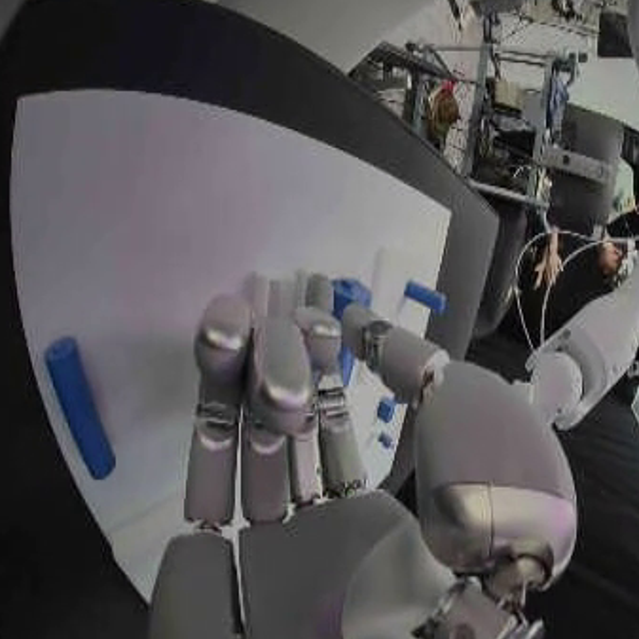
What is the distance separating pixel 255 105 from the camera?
0.373 feet

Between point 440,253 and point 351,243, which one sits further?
point 440,253

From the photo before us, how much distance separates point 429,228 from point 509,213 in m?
1.176

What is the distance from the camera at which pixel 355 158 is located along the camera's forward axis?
164 millimetres

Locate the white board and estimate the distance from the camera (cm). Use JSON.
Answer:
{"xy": [165, 215], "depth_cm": 10.0}

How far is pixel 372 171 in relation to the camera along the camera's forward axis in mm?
179

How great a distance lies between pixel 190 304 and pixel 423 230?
0.234 metres

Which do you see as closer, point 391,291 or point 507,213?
point 391,291

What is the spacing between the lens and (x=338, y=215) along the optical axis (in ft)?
0.556

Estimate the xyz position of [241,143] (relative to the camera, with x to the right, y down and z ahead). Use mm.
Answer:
(-40, -68, 113)

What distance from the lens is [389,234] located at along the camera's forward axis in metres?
0.215

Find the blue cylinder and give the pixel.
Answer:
[76,406]

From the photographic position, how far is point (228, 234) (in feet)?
0.404

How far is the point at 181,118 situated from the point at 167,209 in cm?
3.2

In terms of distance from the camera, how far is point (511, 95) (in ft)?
2.721

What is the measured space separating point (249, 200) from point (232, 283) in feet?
0.116

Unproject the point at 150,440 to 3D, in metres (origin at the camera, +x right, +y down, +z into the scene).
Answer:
(-0.093, 0.049, 0.118)

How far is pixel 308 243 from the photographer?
6.28 inches

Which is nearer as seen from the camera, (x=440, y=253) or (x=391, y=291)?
(x=391, y=291)
